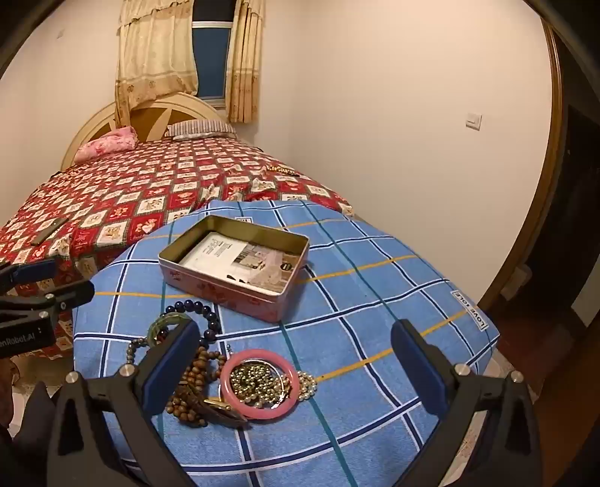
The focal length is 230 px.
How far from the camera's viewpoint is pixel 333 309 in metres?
0.303

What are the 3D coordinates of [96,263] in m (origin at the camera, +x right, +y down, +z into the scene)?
(-0.480, 0.019, 0.411)

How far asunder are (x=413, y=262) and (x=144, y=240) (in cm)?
51.7

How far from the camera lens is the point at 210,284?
0.276 meters

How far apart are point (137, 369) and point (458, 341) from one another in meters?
0.349

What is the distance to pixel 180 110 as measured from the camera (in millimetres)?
1674

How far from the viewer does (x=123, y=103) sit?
51.58 inches

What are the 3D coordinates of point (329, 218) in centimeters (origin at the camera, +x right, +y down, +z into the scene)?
(8.2, -8.2, 50.2)

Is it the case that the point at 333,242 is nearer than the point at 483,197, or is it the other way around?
the point at 333,242

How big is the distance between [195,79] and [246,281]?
2334mm

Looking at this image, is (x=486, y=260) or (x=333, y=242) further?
(x=486, y=260)

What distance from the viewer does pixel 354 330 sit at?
0.897ft

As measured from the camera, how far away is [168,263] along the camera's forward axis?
0.286 m

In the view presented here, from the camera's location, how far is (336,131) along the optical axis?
5.444 ft

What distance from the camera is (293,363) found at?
0.767 ft

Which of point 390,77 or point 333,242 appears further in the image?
point 390,77

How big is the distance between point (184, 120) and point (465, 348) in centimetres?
242.2
